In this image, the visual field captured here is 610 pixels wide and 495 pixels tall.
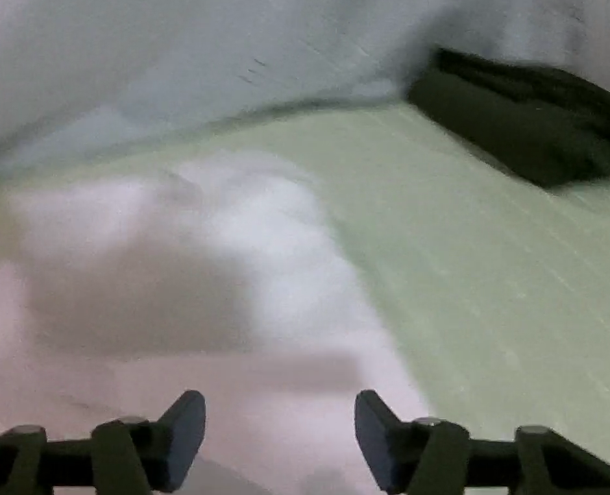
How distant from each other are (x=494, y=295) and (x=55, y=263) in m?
0.34

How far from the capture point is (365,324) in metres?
0.28

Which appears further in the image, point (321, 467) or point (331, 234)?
point (331, 234)

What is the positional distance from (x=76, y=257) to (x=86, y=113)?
20.5cm

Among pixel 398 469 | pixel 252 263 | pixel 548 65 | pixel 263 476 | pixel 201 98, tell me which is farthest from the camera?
pixel 548 65

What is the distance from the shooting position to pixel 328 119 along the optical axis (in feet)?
1.84

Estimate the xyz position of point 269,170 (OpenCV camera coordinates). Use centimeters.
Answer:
(-3.4, -7.5, 46.4)

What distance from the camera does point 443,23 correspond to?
0.58 meters

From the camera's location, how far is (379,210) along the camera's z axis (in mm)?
400

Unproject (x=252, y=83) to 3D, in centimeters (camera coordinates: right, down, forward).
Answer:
(-5.8, -19.1, 53.3)

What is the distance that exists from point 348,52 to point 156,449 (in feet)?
1.81

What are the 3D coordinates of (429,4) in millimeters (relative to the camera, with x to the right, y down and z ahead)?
(163, -317, 554)

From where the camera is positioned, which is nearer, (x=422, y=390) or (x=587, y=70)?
(x=422, y=390)

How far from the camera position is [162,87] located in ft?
1.63

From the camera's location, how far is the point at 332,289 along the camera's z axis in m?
0.32

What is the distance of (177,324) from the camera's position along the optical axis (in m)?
0.29

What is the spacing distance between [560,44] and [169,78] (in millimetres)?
544

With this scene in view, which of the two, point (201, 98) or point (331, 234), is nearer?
point (331, 234)

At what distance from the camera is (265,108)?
1.835 feet

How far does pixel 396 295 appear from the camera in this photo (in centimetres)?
31.5

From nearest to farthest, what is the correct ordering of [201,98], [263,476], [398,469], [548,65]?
1. [398,469]
2. [263,476]
3. [201,98]
4. [548,65]

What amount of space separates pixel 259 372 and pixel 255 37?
0.39m

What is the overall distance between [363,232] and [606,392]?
0.21 metres
